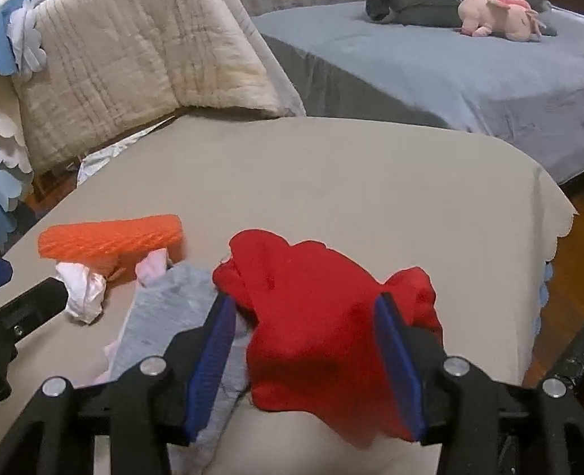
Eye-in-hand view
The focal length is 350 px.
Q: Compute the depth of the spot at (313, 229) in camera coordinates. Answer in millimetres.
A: Its depth is about 289 millimetres.
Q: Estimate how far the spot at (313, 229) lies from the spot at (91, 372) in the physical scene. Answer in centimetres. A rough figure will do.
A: approx 22 centimetres
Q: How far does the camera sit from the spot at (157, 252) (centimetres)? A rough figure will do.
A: About 27 centimetres from the camera.
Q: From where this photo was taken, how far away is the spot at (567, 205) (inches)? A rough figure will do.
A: 12 inches, roughly.
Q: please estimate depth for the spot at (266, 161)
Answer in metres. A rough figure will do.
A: Looks like 0.38 metres.
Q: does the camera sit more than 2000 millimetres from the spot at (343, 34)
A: no
